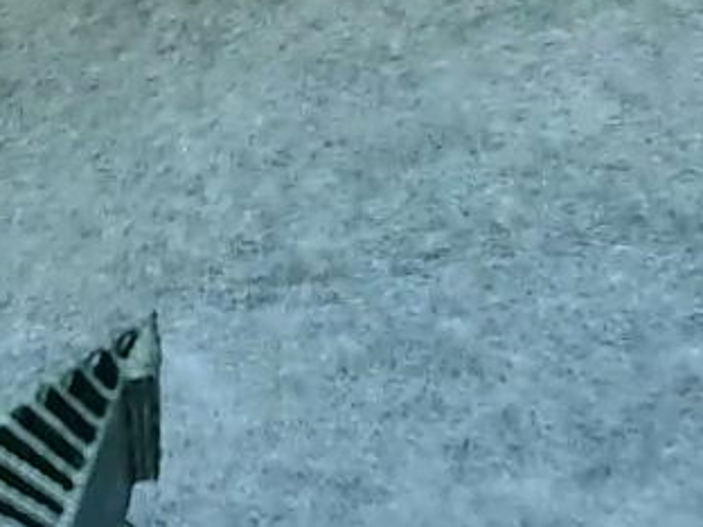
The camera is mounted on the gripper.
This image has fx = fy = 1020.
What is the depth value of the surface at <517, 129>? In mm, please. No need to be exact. 244
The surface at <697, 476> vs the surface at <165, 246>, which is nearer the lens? surface at <697, 476>
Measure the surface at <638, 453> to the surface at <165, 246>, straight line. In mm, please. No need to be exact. 112
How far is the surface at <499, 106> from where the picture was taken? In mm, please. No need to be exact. 249
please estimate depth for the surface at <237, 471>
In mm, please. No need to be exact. 210
